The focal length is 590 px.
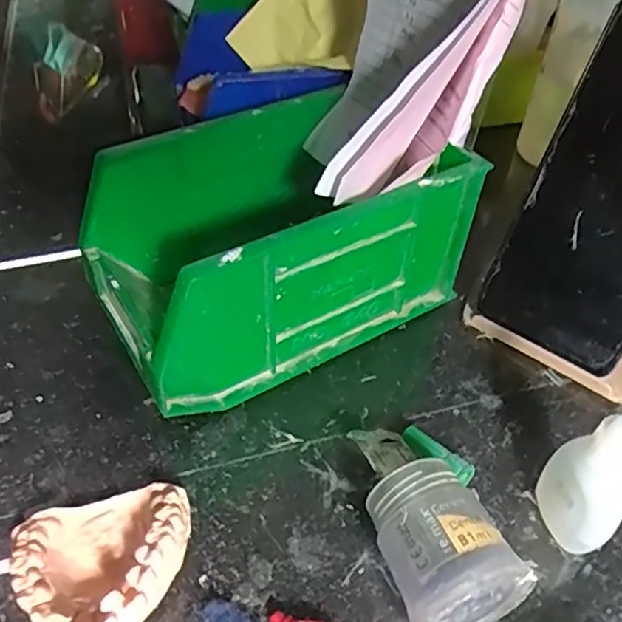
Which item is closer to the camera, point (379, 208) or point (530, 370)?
point (379, 208)

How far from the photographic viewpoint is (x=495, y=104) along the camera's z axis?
1.482ft

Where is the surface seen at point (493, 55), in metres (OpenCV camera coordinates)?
(0.070, -0.098, 0.227)

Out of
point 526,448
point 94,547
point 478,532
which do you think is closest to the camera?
point 478,532

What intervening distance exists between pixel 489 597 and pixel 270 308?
0.137 m

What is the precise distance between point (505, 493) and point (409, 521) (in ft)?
0.230

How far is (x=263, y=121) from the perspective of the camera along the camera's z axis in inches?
11.89

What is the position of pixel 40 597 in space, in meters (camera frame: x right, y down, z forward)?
(-0.092, 0.097, 0.201)

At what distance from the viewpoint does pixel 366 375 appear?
0.292 metres

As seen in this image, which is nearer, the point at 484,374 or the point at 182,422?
the point at 182,422

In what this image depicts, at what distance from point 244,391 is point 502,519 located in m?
0.126

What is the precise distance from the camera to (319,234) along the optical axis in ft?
0.799

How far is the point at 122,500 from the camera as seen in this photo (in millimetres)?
239

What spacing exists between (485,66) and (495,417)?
0.508ft

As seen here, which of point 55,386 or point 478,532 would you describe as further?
point 55,386

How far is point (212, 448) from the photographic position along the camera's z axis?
265mm

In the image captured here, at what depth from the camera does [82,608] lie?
0.201m

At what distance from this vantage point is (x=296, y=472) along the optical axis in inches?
10.14

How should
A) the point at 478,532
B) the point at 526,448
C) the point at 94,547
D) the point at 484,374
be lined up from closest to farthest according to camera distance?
the point at 478,532 → the point at 94,547 → the point at 526,448 → the point at 484,374

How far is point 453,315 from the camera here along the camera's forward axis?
0.324 m

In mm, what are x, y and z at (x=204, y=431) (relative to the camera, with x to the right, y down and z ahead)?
(-49, 55, 270)

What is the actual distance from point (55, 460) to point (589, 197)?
0.877 feet

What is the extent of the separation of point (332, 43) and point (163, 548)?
316 mm
